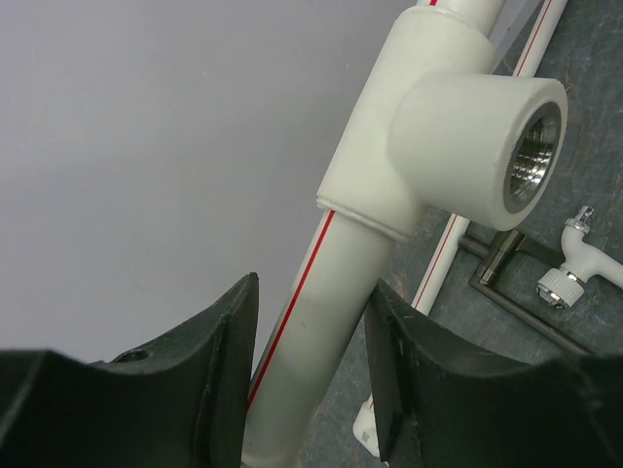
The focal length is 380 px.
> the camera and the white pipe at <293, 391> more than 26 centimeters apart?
no
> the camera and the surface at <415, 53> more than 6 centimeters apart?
yes
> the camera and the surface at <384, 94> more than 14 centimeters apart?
no
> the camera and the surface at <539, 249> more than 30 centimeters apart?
yes
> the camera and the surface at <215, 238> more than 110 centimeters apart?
no
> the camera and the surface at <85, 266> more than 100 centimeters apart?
no
